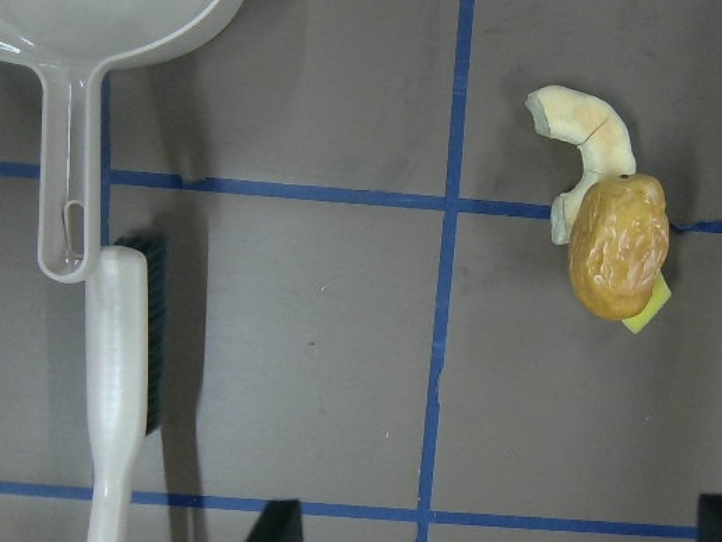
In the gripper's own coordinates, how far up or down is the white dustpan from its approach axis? Should be 20.9 cm up.
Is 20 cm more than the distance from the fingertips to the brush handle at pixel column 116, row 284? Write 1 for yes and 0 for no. 0
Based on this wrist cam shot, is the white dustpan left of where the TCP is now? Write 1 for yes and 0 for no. 1
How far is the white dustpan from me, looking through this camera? Depth: 42.8 cm.
